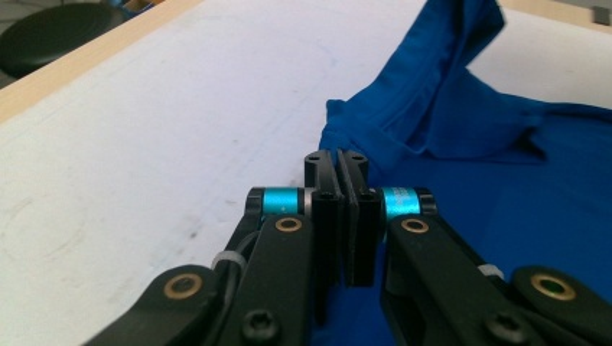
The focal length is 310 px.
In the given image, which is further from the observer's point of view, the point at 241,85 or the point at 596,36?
the point at 596,36

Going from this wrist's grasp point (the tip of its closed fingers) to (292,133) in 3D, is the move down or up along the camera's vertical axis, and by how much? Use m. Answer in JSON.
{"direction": "up", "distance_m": 0.035}

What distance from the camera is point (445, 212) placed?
0.698ft

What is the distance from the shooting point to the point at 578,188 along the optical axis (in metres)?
0.225

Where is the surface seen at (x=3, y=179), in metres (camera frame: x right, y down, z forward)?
(-0.223, 0.005, 0.230)

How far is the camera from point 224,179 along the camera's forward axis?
0.231m

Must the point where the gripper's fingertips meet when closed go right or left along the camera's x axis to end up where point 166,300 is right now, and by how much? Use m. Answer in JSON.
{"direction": "left", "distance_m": 0.035}

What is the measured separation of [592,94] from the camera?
11.43 inches

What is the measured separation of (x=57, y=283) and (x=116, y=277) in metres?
0.034

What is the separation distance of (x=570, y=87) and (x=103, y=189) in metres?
0.415

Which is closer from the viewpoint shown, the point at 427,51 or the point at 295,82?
the point at 427,51

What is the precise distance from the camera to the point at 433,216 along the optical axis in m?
0.083

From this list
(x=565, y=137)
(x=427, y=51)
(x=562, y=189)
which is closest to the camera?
(x=427, y=51)

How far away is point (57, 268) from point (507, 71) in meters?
0.406

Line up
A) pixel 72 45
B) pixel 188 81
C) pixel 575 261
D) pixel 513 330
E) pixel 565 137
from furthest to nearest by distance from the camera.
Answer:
pixel 72 45 → pixel 188 81 → pixel 565 137 → pixel 575 261 → pixel 513 330

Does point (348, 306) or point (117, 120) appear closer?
point (348, 306)

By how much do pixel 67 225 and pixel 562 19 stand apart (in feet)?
1.803

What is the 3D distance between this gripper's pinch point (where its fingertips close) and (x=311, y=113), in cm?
16.9

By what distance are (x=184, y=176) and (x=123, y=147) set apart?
0.203ft

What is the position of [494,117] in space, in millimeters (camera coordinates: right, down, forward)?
(139, -41, 230)

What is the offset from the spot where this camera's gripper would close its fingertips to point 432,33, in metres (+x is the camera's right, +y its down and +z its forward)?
(0.061, -0.080, 0.063)

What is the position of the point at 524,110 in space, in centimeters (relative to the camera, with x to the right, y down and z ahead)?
(18.0, -5.2, 25.6)

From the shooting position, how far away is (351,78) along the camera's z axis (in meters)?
0.300

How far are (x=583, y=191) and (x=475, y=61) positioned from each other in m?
0.161

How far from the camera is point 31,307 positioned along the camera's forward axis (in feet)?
0.584

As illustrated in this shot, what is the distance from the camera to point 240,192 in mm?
224

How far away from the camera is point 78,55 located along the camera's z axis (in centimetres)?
32.1
